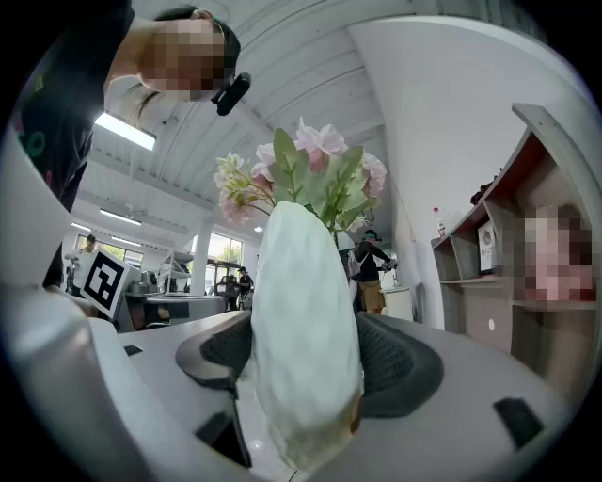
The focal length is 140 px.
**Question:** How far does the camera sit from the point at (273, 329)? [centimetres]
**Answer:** 6.5 centimetres

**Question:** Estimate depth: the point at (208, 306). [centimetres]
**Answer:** 15.8 centimetres

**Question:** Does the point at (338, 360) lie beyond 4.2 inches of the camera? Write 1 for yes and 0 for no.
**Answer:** 0

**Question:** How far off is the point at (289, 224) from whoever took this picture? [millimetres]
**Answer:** 89 millimetres

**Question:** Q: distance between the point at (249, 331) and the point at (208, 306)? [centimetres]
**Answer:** 13.0 centimetres

